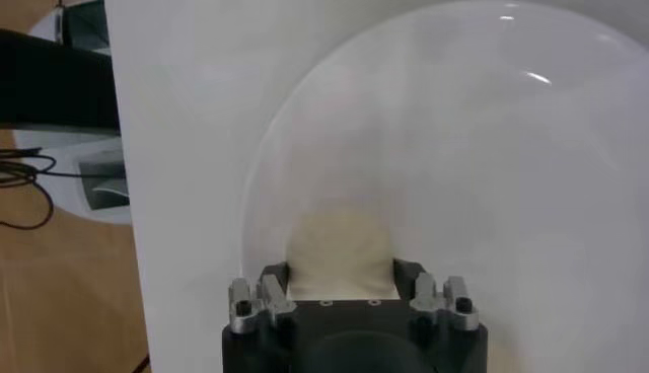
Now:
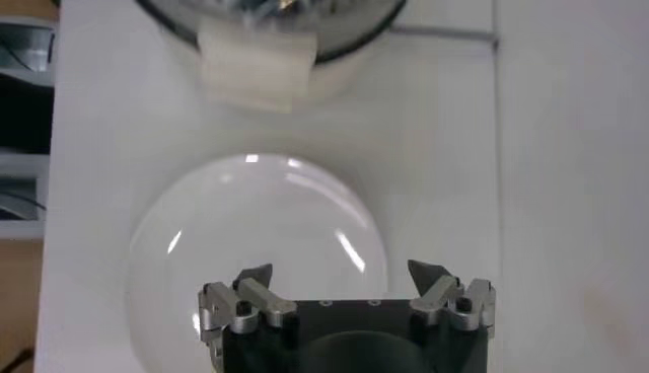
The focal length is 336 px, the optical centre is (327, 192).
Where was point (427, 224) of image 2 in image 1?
out of view
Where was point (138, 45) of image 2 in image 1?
out of view
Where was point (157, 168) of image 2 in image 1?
[263, 78]
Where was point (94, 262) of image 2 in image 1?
[199, 236]
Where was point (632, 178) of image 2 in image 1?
out of view
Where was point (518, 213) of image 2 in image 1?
out of view
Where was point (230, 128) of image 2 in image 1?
out of view
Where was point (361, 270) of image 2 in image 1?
out of view
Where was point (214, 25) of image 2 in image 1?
out of view
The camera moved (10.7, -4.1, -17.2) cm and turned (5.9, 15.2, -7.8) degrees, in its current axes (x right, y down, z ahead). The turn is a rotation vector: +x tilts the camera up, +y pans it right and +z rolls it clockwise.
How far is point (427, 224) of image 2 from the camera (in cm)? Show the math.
Same point in image 1: out of view, so can't triangulate
Depth ≈ 46.2 cm
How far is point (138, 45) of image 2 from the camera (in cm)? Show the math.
Same point in image 1: out of view, so can't triangulate
Depth ≈ 41.8 cm
